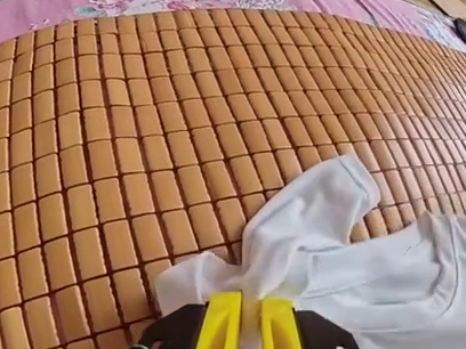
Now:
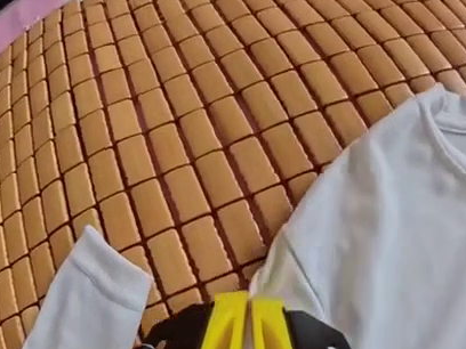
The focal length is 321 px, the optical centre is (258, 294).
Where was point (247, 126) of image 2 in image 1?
[231, 188]
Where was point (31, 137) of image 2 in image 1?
[31, 143]
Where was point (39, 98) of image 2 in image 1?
[44, 107]
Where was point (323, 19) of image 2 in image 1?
[297, 114]
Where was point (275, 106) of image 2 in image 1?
[254, 178]
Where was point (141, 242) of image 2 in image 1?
[138, 265]
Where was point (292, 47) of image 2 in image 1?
[272, 132]
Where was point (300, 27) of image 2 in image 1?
[280, 117]
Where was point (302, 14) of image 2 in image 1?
[282, 105]
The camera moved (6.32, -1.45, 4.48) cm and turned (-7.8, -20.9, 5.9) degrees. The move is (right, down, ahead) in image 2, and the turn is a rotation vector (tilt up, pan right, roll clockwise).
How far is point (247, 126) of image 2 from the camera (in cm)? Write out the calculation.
In image 1: (231, 188)
Lens distortion: too large to triangulate
Estimated depth ≈ 18.3 cm
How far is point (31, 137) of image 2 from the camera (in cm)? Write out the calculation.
In image 1: (31, 143)
Lens distortion: too large to triangulate
Estimated depth ≈ 19.7 cm
